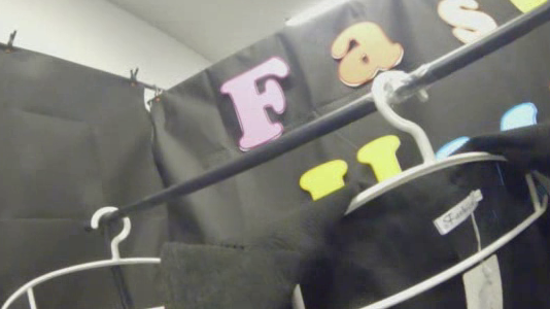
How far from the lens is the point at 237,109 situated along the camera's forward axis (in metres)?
1.220

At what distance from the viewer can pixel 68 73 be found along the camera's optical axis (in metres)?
1.111

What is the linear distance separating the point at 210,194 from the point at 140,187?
270 mm

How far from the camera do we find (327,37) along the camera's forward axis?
3.682 ft

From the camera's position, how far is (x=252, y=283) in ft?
0.412

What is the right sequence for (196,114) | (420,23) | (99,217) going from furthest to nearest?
(196,114) > (420,23) > (99,217)

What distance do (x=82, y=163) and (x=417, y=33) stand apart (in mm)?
1220

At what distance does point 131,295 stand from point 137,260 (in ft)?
0.246

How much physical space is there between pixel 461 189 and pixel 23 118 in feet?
3.750

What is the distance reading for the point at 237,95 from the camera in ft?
4.054

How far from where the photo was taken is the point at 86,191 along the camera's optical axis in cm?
92.6

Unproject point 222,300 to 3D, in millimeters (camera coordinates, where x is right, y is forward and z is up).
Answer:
(-16, 111, -62)

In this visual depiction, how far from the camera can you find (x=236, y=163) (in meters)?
0.355

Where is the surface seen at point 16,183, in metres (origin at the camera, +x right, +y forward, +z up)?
(-0.715, 0.719, -0.112)

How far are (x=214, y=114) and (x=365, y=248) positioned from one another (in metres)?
1.085

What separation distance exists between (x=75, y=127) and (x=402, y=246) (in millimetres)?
1138

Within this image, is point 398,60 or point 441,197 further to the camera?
point 398,60

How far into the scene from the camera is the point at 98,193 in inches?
37.94

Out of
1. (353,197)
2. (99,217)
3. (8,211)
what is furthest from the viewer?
(8,211)

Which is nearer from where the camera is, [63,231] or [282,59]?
[63,231]

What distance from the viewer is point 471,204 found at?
0.260m

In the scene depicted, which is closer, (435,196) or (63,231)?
(435,196)

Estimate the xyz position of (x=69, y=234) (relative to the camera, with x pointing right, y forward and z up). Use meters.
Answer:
(-0.577, 0.794, -0.279)
